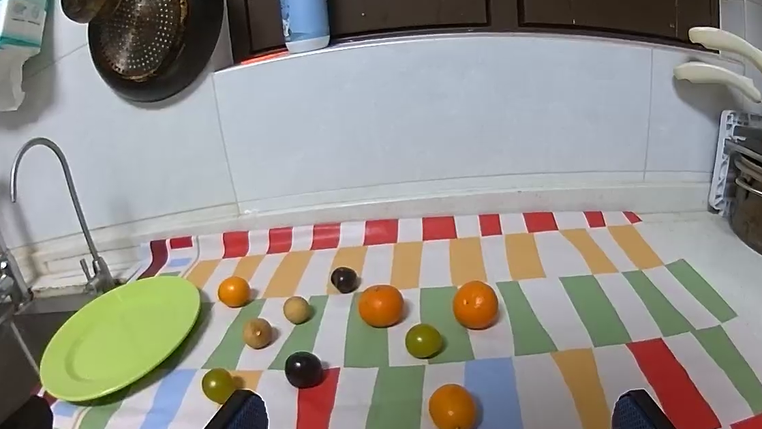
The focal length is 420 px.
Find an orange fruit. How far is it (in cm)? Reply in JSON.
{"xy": [476, 301], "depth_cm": 35.5}
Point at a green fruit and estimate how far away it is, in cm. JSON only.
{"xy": [424, 341], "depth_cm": 33.3}
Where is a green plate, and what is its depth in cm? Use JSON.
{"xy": [117, 338], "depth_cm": 36.3}
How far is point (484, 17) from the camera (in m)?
0.504
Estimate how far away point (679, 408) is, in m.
0.264
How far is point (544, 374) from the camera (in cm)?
31.4
